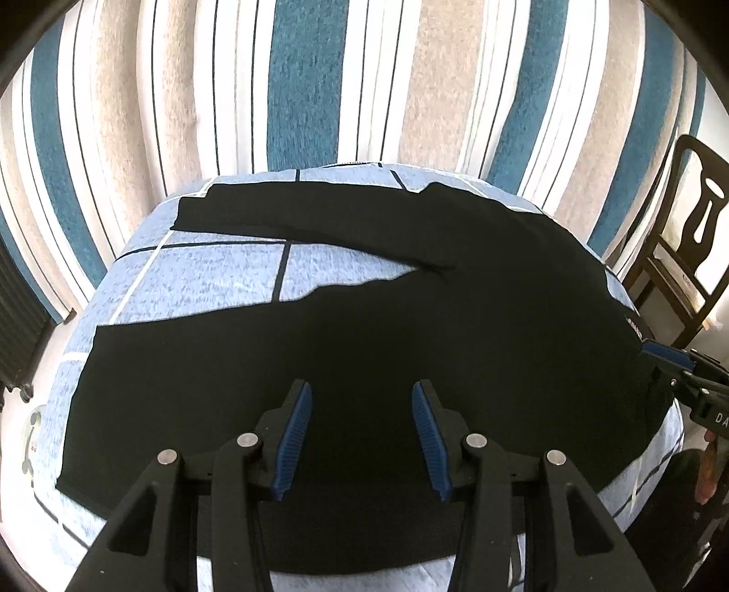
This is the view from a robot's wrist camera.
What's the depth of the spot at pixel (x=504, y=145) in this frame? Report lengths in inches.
That's 18.5 inches.
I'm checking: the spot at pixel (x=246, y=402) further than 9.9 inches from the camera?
Nope
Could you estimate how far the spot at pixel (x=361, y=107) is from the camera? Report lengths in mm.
Looks like 422 millimeters.
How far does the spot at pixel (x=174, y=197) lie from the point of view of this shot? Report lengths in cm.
Looks like 34.1 centimeters.
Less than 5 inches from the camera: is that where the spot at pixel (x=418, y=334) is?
Nope
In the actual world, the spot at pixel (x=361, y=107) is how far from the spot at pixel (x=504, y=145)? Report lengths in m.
About 0.313 meters.
